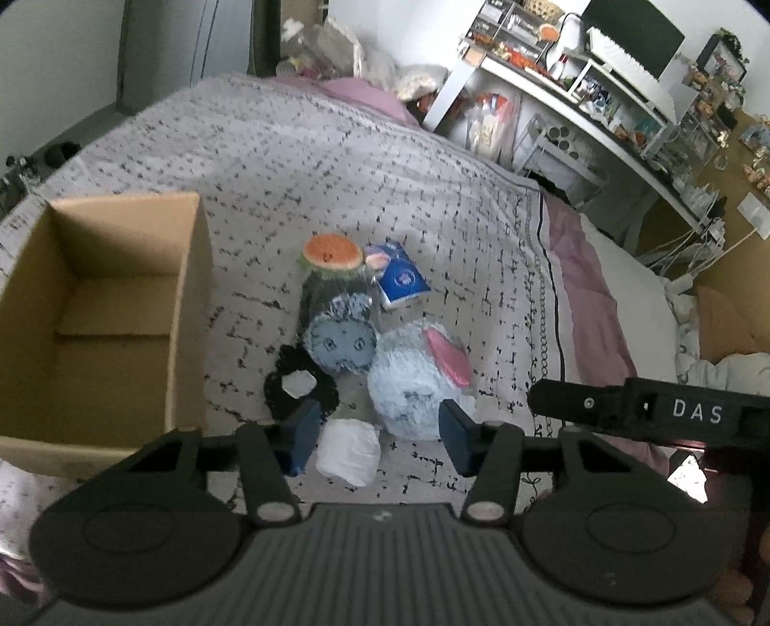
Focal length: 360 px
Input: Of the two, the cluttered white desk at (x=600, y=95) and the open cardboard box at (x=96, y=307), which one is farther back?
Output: The more distant is the cluttered white desk.
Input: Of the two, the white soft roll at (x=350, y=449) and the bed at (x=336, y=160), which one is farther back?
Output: The more distant is the bed.
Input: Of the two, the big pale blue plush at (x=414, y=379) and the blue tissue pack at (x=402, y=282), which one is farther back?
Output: The more distant is the blue tissue pack.
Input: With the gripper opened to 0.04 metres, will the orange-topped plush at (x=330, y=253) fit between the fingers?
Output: Nope.
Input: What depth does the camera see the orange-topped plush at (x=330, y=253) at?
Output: Depth: 33.9 centimetres.
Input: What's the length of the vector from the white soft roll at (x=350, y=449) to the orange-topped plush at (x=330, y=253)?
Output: Looks like 18.8 centimetres.
